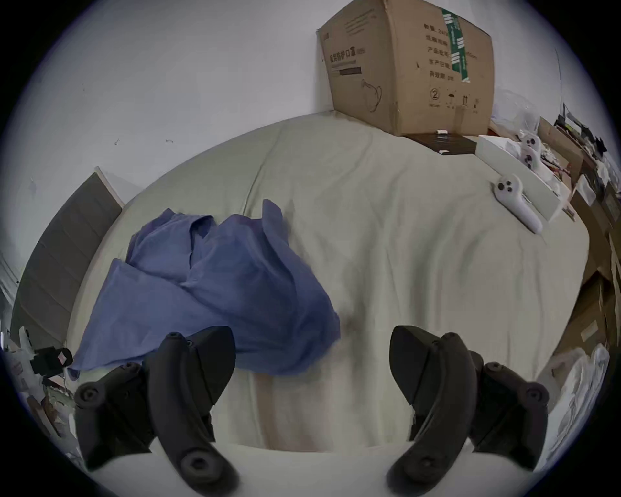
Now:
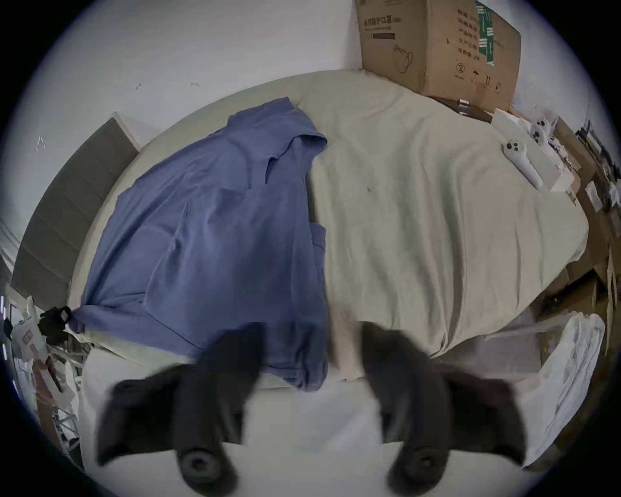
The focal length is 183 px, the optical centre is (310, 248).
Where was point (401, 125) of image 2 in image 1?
[368, 196]
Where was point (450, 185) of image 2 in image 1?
[427, 293]
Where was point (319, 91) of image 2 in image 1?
[283, 150]
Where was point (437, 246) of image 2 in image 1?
[393, 396]
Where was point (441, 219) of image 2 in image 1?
hidden
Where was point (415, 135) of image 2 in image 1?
[385, 210]
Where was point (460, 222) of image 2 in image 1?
hidden
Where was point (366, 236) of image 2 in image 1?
[307, 391]
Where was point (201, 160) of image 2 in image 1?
[160, 255]
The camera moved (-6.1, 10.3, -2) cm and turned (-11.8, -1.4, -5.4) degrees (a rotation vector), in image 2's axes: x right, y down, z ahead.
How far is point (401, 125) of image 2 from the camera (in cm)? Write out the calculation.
Match in image 1: (368, 196)
Lens distortion: too large to triangulate
Estimated depth ~ 26.1 cm
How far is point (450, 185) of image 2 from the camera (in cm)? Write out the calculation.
Match in image 1: (427, 293)
Lens distortion: too large to triangulate
Estimated depth ~ 18.0 cm
